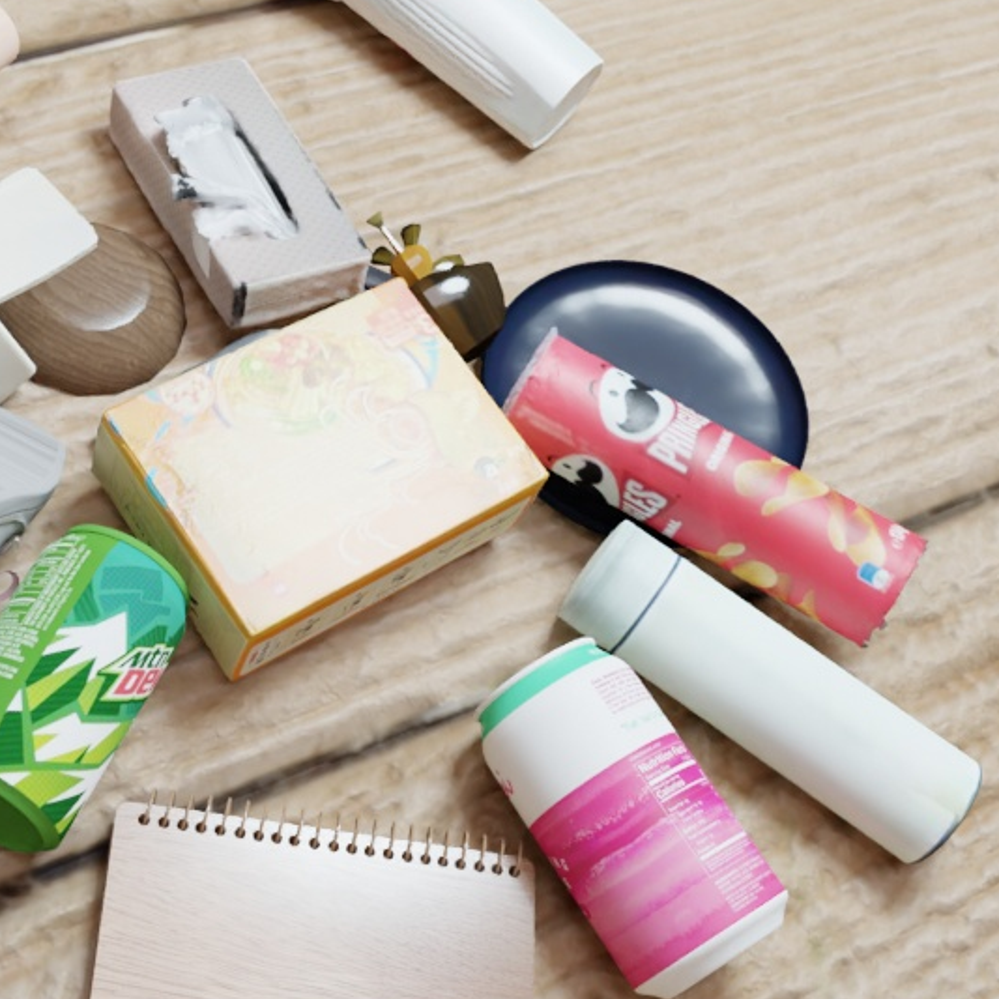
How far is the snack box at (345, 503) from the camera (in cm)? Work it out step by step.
Opposite edges: (155, 550), (475, 374)
Real size across the line of sight ≈ 19.6 cm
Size in the image = √((475 − 155)² + (550 − 374)²) = 365 px
Focal length ≈ 1720 px
Distance from the camera = focal length × real size / size in the image = 1720 × 19.6 / 365 = 92.4 cm
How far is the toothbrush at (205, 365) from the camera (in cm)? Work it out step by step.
Opposite edges: (102, 422), (319, 308)
Real size across the line of sight ≈ 14.0 cm
Size in the image = √((319 − 102)² + (422 − 308)²) = 245 px
Distance from the camera = focal length × real size / size in the image = 1720 × 14.0 / 245 = 98.3 cm
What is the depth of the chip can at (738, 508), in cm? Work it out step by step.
Opposite edges: (515, 381), (897, 597)
Real size across the line of sight ≈ 24.1 cm
Size in the image = √((897 − 515)² + (597 − 381)²) = 439 px
Distance from the camera = focal length × real size / size in the image = 1720 × 24.1 / 439 = 94.4 cm
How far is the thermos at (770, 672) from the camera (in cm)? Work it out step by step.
Opposite edges: (586, 562), (957, 824)
Real size across the line of sight ≈ 24.4 cm
Size in the image = √((957 − 586)² + (824 − 562)²) = 454 px
Distance from the camera = focal length × real size / size in the image = 1720 × 24.4 / 454 = 92.4 cm
